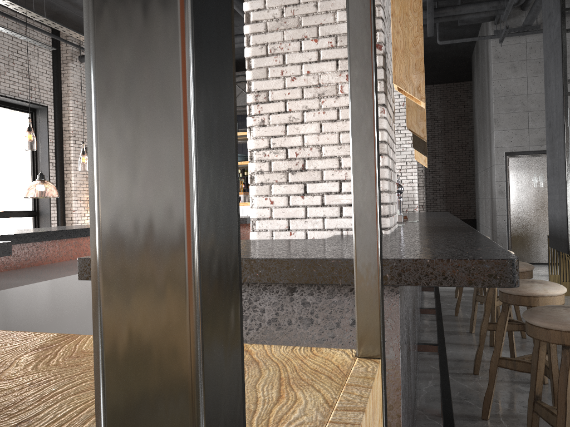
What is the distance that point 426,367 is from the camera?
146 inches

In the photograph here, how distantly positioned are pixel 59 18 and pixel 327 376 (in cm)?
1070

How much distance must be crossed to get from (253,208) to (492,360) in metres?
1.61

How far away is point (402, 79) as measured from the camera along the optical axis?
2058mm

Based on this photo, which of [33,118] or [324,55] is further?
[33,118]

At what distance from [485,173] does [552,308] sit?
9274 mm

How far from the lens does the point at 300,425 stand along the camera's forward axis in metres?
0.50

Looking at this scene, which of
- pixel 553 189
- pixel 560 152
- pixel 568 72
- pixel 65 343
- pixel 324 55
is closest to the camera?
pixel 65 343

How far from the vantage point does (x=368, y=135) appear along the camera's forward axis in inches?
27.9

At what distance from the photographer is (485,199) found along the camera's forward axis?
10896 mm

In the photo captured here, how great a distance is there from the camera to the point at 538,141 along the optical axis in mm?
8916

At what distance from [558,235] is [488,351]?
231cm

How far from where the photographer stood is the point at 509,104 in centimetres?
905

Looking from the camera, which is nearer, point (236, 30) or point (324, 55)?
point (324, 55)

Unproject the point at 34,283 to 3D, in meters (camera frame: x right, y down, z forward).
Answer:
(-1.77, 0.57, 3.49)

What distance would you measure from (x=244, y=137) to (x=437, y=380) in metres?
7.34

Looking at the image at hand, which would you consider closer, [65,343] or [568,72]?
[65,343]

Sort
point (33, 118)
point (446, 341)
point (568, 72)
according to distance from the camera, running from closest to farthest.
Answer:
1. point (446, 341)
2. point (568, 72)
3. point (33, 118)

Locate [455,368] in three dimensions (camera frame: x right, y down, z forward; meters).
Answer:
(1.27, 1.23, 3.67)

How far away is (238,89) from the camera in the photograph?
1244 cm

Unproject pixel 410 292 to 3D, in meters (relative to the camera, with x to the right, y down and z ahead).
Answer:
(0.65, 0.47, 2.57)

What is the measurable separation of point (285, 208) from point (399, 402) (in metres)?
1.45

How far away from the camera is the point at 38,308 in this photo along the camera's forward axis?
3.53m
